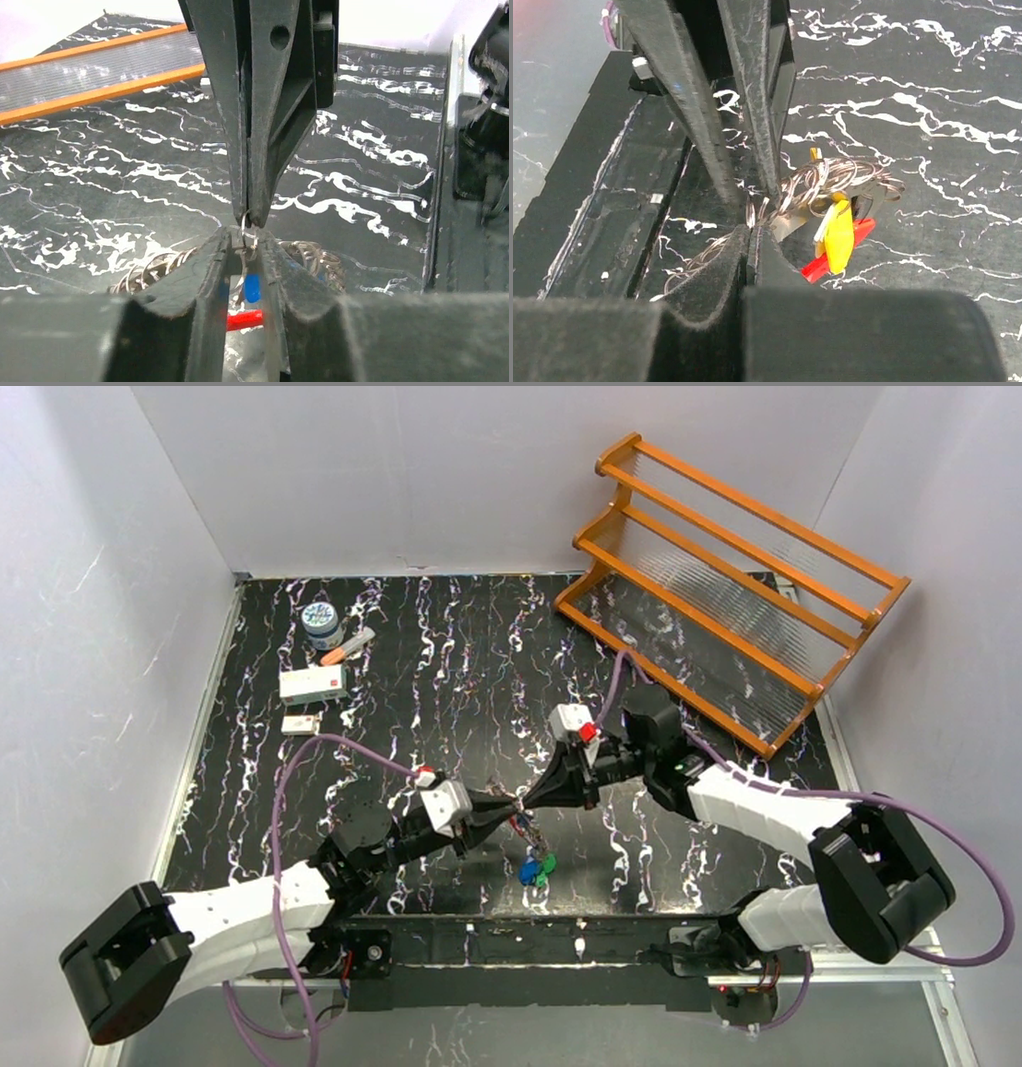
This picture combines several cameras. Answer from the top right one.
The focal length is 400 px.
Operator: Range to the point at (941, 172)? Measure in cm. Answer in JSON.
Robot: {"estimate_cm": 32.5}
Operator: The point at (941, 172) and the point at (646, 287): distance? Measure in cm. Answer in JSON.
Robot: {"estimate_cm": 25.1}
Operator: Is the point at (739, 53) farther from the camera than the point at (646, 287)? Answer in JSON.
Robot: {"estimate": false}
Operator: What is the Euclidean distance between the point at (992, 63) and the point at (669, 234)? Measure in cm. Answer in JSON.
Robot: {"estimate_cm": 33.8}
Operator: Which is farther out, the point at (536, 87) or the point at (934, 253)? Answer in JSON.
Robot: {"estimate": "point at (536, 87)"}
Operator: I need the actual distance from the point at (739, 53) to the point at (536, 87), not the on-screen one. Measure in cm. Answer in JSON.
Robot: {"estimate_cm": 38.5}
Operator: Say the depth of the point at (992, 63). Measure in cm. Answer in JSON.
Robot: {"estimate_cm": 37.6}
